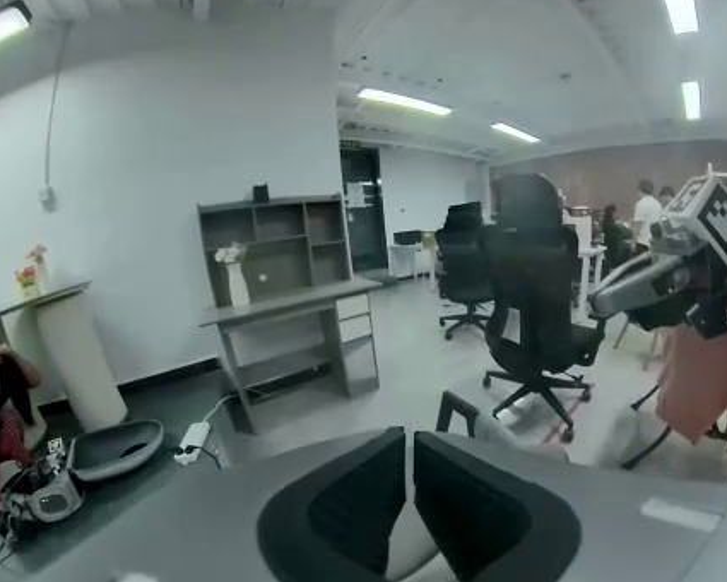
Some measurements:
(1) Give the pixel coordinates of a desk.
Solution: [295, 300]
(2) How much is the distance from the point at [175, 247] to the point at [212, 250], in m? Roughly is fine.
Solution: 0.3
